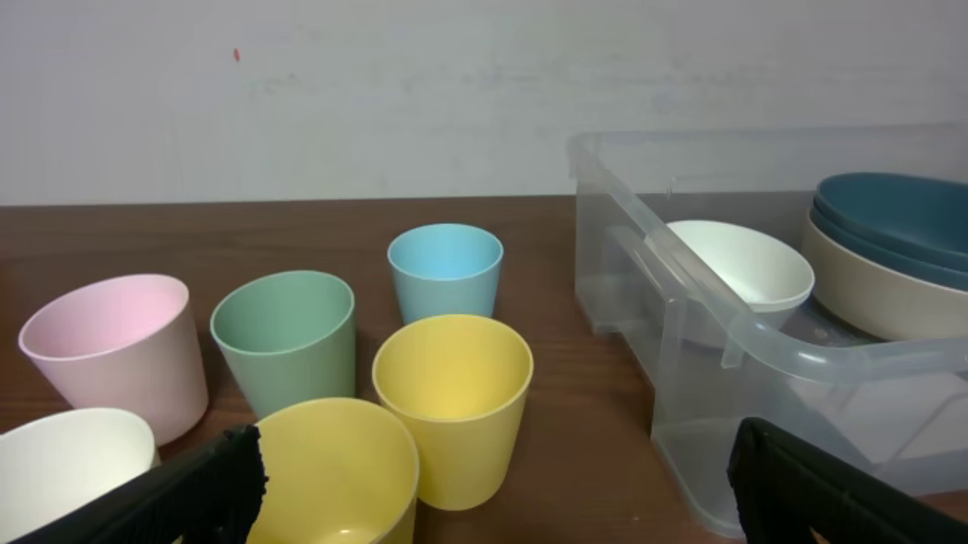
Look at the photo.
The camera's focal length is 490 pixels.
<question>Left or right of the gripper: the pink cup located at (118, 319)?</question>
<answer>left</answer>
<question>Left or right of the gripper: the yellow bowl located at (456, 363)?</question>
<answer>left</answer>
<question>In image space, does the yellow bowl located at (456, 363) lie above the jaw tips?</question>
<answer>yes</answer>
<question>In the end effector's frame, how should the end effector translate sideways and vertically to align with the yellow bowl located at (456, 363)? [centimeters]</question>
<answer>left by 1.8 centimeters and down by 9.8 centimeters</answer>
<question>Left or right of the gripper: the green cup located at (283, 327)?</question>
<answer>left</answer>
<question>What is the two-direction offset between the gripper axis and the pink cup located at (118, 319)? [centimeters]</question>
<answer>left by 22.9 centimeters and down by 8.7 centimeters</answer>
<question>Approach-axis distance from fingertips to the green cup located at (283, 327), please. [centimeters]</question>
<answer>approximately 19.4 centimeters</answer>
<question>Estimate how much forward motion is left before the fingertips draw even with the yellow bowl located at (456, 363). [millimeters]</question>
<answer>approximately 159 millimeters</answer>
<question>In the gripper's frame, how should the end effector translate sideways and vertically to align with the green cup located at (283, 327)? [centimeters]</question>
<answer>left by 13.0 centimeters and down by 9.6 centimeters</answer>
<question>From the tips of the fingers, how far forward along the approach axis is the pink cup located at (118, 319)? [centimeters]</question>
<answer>approximately 18.7 centimeters</answer>
